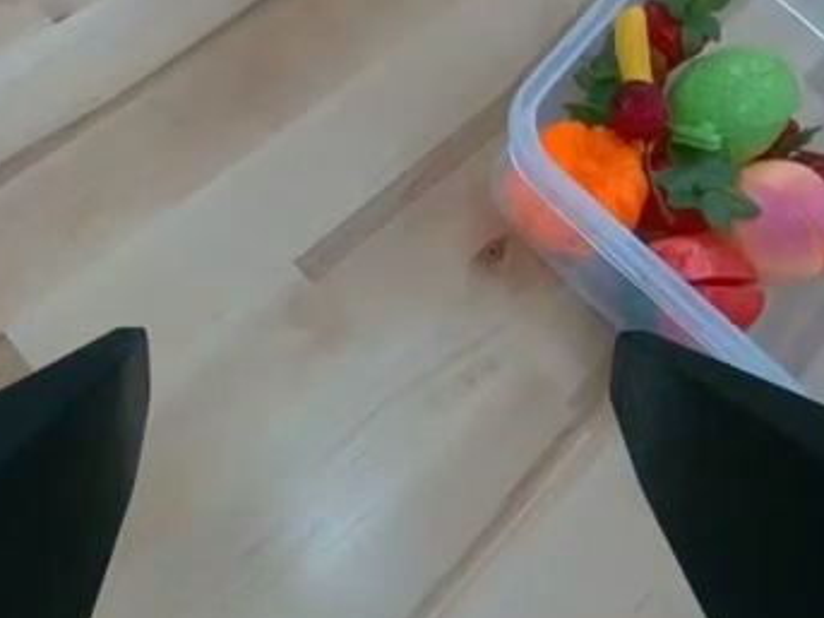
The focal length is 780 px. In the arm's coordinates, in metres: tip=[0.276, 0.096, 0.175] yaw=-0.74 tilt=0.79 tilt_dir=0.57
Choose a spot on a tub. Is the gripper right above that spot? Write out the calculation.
Tub: at (750, 169)
Spot straight below the gripper: (216, 478)
Offset right in the image ~ 0.201 m
Offset up in the image ~ 0.119 m
Image right, in the arm's axes = (cos(yaw), sin(yaw)) = (cos(-0.74), sin(-0.74)) = (0.738, -0.674)
Image up, in the arm's axes = (-sin(yaw), cos(yaw)) = (0.674, 0.738)
Move = offset right * image right + offset up * image up = 0.201 * (0.738, -0.674) + 0.119 * (0.674, 0.738) = (0.229, -0.048) m
New position = tip + move = (0.276, 0.096) + (0.229, -0.048) = (0.505, 0.048) m
Distance to move = sqrt(0.229**2 + (-0.048)**2) = 0.234 m
Lined up (within 0.02 m)? 0.234 >= 0.02, so no
